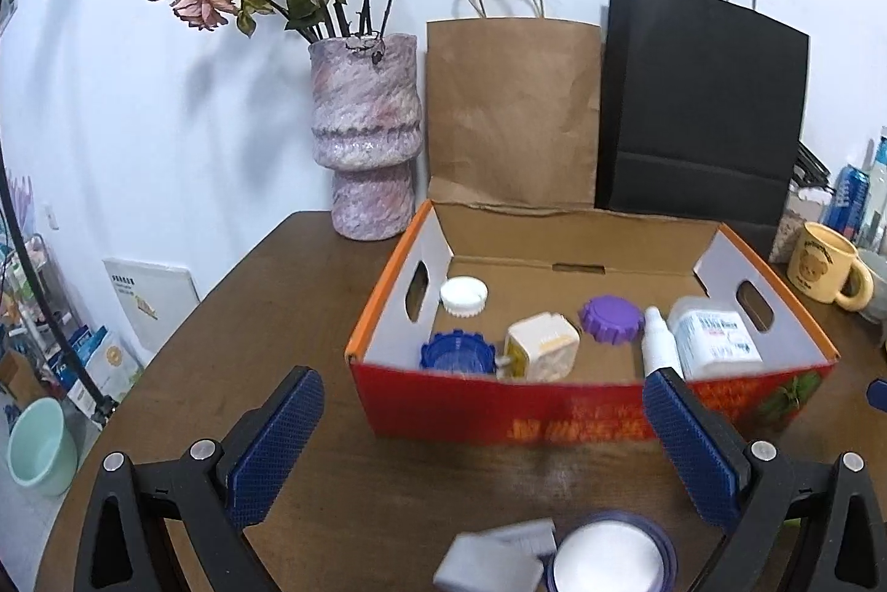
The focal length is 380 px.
- if the fingers only open to 0.1 metres, is the small white cap located at (462, 293) narrow enough for them? Answer in JSON.
- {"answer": true}
- To reach the small white cap located at (462, 293), does the purple lid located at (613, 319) need to go left or right, judging by the image? Answer in JSON.
- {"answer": "left"}
